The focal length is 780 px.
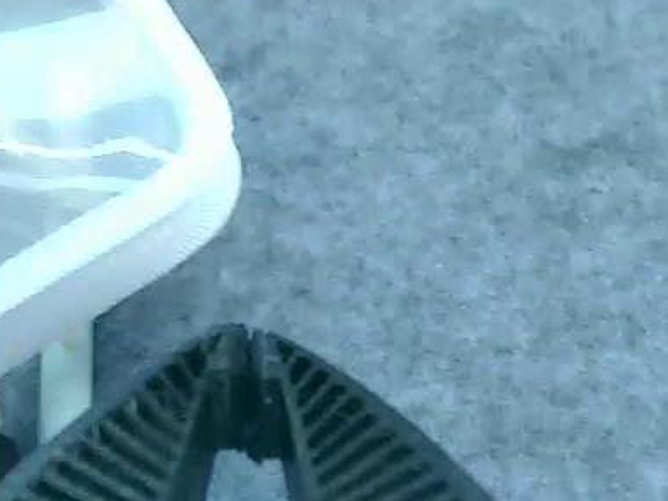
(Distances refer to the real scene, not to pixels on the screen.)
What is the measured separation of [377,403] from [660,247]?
11.4cm

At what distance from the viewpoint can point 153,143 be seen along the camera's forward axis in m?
0.213

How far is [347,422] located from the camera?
10.8 centimetres

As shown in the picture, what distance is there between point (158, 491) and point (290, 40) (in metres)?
0.155

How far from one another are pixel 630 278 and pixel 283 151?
93 millimetres

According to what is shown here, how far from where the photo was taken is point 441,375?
0.189m

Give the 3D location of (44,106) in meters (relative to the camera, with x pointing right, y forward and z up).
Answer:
(-0.083, 0.220, 0.041)

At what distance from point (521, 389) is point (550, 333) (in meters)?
0.015

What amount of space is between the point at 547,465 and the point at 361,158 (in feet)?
0.286

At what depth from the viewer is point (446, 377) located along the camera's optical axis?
0.621 feet

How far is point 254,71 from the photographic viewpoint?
0.219m

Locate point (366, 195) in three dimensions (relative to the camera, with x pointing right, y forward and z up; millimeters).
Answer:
(9, 204, 15)

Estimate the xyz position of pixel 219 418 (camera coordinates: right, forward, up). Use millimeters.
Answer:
(-17, 118, -25)

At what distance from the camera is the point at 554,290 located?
0.193m

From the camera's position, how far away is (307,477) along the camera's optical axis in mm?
98

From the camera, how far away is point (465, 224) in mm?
200

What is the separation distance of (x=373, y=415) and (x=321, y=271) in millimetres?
93

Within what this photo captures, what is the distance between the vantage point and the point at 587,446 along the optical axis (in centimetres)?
18.3
